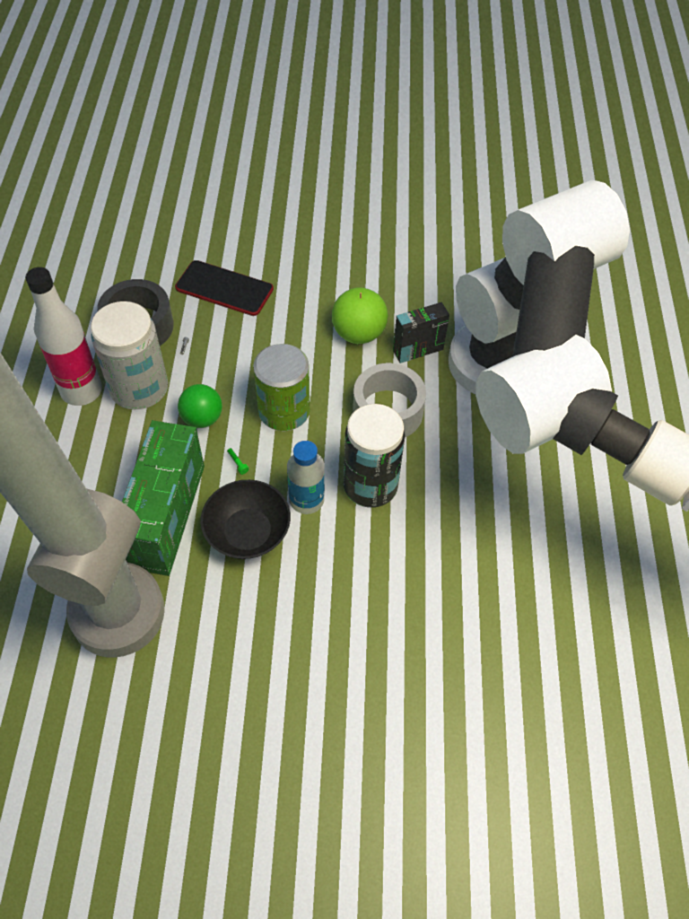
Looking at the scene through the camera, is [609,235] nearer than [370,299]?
Yes

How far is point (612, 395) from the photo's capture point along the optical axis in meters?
0.933

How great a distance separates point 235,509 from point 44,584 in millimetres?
303

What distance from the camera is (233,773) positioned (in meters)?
1.003

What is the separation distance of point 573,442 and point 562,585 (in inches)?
10.66

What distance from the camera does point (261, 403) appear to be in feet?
3.997

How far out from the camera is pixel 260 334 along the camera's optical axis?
135.2 cm

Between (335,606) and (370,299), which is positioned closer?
(335,606)

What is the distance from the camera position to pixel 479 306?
117.5cm

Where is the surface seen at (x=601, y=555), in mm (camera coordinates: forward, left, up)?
(1159, -336, -126)

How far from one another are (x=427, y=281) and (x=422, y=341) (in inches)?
6.40

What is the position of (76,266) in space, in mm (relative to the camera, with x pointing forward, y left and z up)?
(1421, 429, 309)

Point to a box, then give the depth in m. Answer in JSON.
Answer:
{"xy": [163, 494], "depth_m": 1.086}

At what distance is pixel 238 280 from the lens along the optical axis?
1400 millimetres

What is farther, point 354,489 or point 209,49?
point 209,49

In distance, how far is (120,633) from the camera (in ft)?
3.454

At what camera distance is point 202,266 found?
1.414m

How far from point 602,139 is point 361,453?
2.962 feet
